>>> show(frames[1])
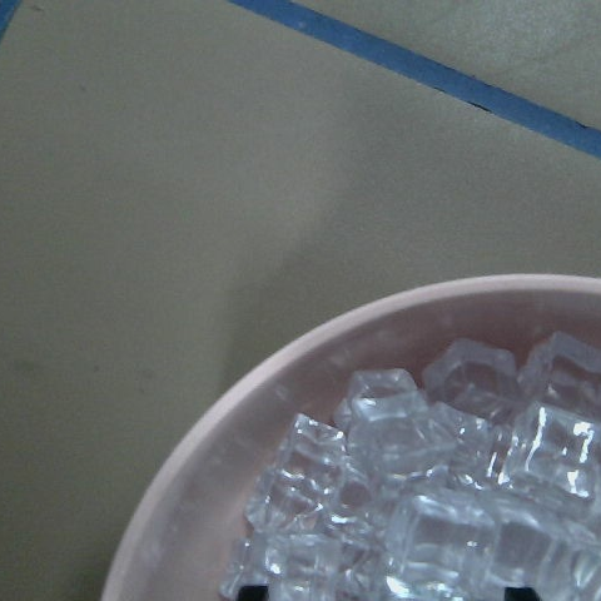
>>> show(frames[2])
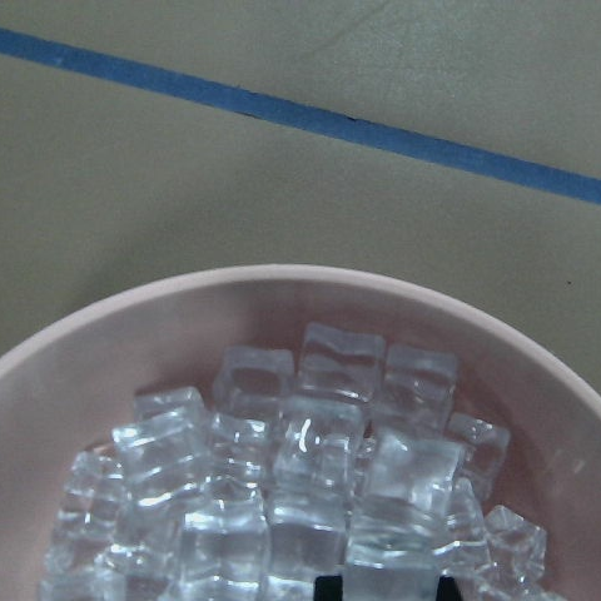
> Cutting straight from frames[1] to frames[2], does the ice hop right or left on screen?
left
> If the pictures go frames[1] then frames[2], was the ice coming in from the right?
yes
